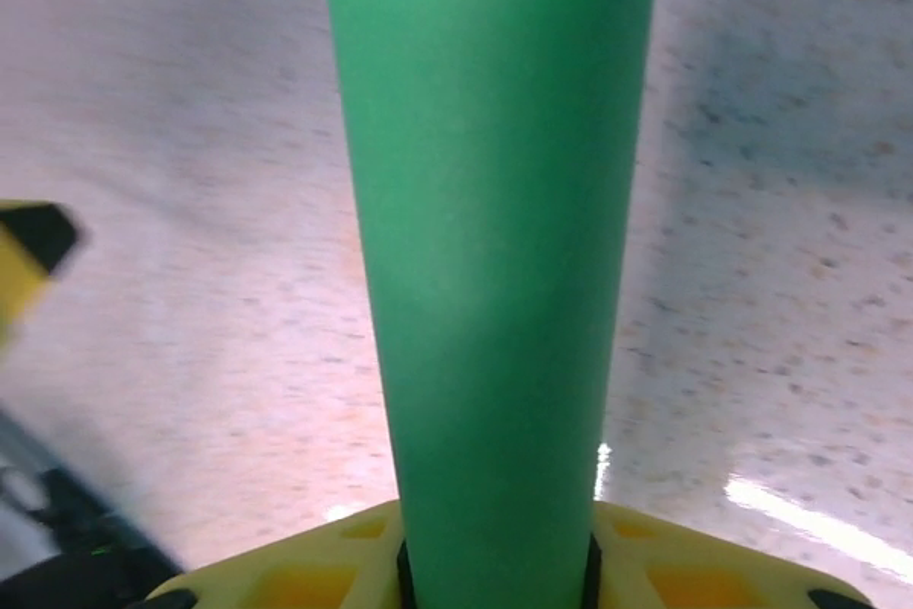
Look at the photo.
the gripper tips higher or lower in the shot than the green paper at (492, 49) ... lower
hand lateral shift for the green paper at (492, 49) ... 0.1 cm left
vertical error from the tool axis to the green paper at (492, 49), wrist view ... 7.0 cm up
